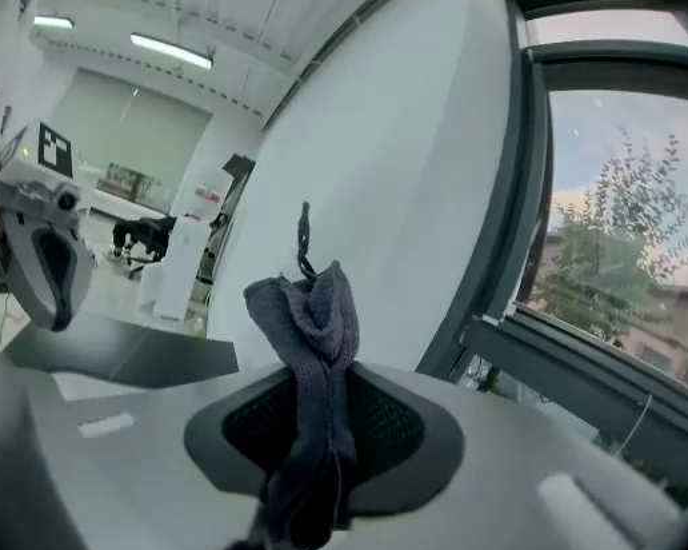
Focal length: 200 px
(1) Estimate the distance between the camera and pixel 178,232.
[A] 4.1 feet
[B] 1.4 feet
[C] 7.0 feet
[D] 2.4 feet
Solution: A
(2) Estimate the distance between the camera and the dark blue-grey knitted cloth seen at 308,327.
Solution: 0.3 feet.
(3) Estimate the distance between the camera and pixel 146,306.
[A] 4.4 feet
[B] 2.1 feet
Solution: A
